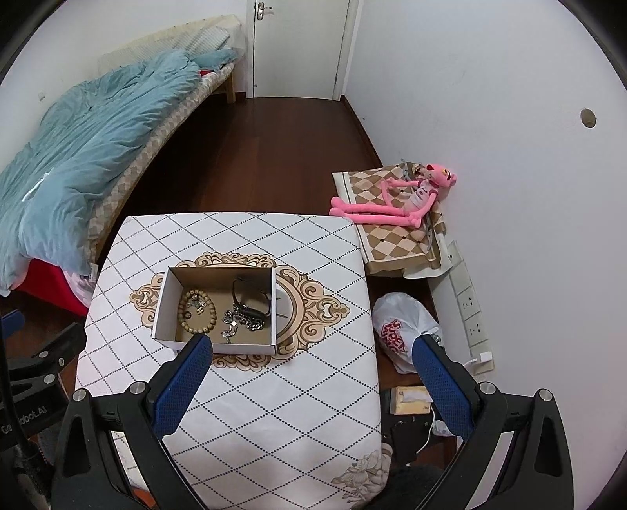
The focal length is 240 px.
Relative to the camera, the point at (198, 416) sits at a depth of 11.2 in.
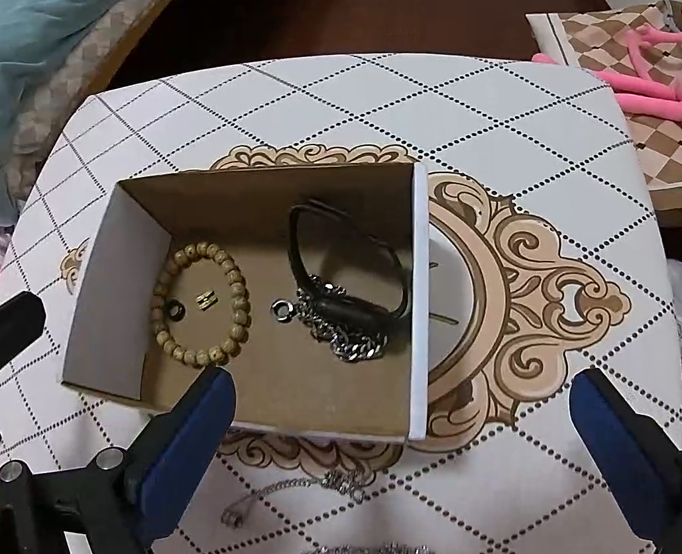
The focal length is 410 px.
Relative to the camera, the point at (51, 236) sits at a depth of 12.0 in.
